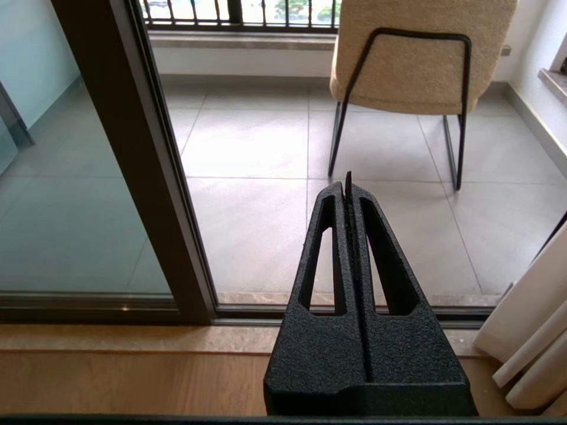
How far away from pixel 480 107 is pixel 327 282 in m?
1.62

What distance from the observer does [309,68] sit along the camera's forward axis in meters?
2.30

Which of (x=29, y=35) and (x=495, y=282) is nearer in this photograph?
(x=29, y=35)

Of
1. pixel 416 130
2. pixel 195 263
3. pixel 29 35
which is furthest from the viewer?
pixel 416 130

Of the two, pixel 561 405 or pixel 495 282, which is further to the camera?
pixel 495 282

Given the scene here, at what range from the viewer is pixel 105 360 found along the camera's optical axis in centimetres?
112.8

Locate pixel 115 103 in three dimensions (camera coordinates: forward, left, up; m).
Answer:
(0.672, 0.282, 0.184)

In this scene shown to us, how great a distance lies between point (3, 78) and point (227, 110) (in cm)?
160.9

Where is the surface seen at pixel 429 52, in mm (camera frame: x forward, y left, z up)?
(1276, -495, 543)

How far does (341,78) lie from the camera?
1443 millimetres

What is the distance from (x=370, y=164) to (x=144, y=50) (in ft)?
4.34

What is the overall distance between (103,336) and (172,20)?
1848 mm

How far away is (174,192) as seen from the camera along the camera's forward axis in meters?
0.84

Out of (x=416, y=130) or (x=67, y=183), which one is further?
(x=416, y=130)

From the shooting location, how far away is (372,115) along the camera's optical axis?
2.15 meters

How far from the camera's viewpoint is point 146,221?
867mm

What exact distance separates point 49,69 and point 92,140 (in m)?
0.14

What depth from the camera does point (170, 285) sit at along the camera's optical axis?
3.403 ft

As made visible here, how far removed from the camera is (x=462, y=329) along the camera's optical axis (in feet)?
3.77

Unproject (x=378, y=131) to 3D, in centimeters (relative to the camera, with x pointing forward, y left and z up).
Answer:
(203.1, -50.8, 42.9)

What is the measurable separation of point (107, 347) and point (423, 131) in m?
1.76

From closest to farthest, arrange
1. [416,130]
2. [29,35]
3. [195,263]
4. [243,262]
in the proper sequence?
[29,35]
[195,263]
[243,262]
[416,130]

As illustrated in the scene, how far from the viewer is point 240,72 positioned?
2334mm
